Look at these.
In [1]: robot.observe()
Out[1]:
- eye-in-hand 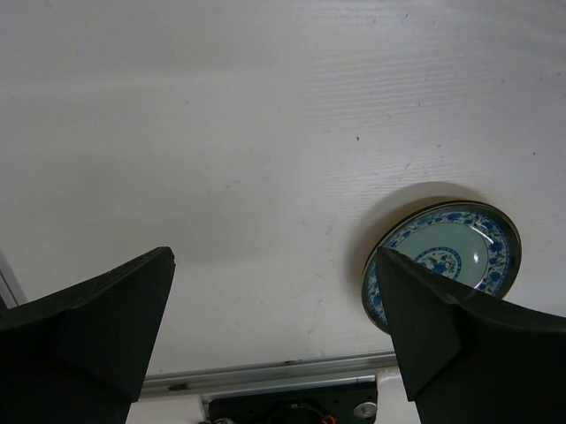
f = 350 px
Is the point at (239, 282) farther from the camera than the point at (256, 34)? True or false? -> True.
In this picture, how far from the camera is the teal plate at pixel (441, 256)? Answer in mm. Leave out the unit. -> 321
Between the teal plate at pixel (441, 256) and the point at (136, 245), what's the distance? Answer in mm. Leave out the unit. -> 275
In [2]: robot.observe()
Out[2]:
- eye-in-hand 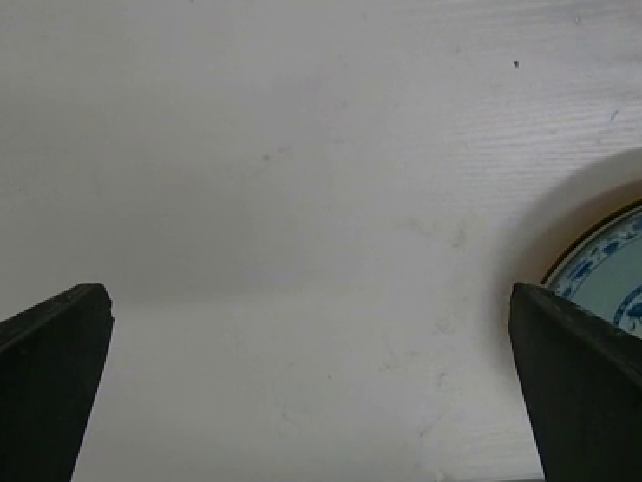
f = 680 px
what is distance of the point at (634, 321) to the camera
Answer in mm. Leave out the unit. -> 327
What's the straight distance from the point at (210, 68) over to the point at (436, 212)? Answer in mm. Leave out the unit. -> 117
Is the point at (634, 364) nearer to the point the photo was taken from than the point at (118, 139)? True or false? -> True.
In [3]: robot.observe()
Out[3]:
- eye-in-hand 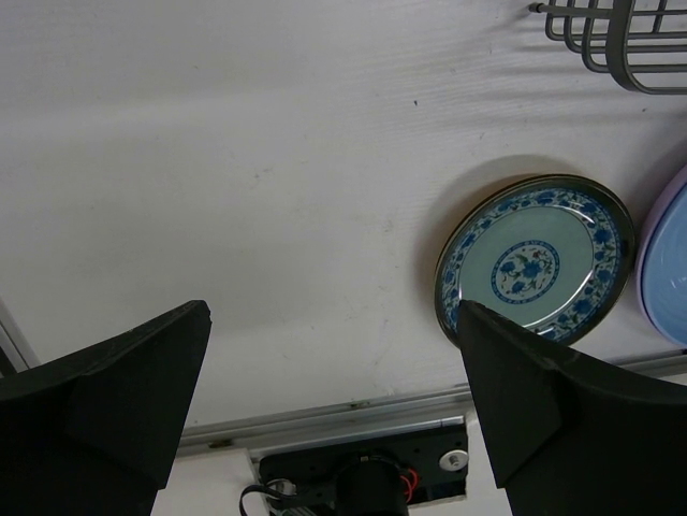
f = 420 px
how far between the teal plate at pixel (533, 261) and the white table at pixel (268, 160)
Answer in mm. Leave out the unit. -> 205
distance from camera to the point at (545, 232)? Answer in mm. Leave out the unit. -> 303
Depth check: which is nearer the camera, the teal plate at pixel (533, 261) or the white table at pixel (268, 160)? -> white table
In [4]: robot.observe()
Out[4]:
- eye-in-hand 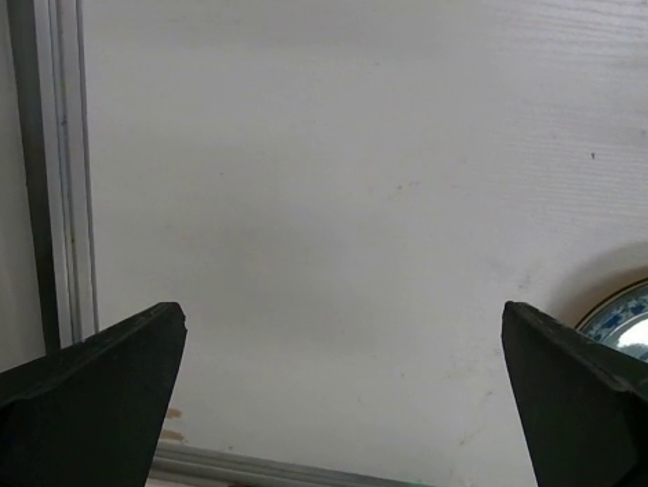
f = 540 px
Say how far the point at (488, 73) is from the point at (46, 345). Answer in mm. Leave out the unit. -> 374
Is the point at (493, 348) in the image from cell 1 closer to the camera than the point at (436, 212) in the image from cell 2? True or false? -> True.
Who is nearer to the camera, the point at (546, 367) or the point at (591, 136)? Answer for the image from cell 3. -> point at (546, 367)
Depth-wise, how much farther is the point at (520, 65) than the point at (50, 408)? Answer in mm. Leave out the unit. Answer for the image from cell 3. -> 183
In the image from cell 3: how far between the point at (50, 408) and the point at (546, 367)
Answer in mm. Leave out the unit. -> 93
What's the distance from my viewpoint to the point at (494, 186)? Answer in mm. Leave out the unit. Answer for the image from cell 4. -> 311
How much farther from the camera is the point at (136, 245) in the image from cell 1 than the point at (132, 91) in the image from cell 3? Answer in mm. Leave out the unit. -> 55
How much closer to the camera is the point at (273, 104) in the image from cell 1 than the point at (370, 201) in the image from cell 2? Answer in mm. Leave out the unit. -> 49
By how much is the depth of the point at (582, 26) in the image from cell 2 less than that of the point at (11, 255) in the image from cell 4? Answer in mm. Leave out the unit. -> 132
